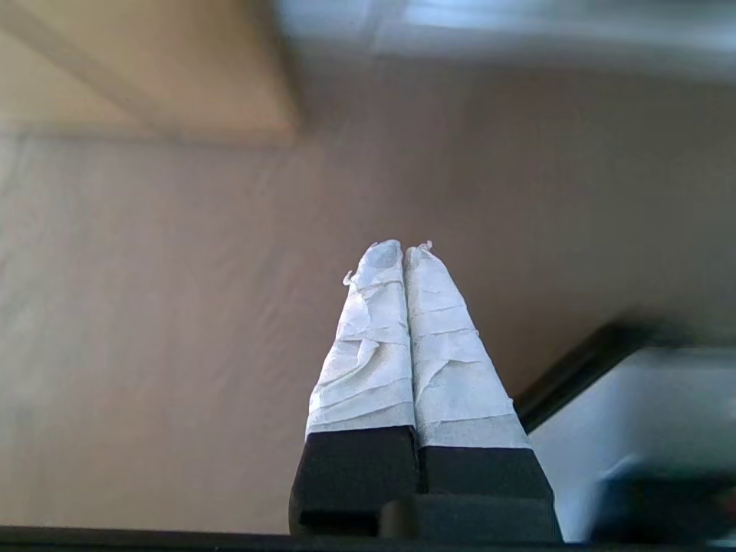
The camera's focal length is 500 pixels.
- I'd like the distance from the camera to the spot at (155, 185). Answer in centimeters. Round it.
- 67 centimeters
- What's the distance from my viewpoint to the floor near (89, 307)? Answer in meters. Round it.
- 0.67 meters
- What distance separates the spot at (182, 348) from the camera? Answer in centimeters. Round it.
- 68 centimeters
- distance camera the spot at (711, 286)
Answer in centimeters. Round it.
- 71 centimeters
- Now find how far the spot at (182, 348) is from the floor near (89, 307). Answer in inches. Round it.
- 5 inches
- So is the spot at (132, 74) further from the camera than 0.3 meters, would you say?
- yes
